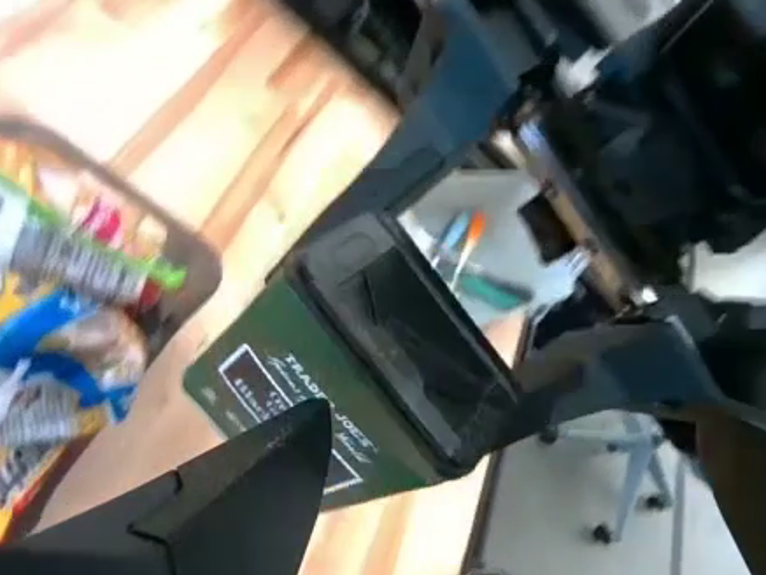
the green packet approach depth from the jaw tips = 15.8 cm
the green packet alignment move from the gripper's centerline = Left 20.0 cm / up 0.8 cm
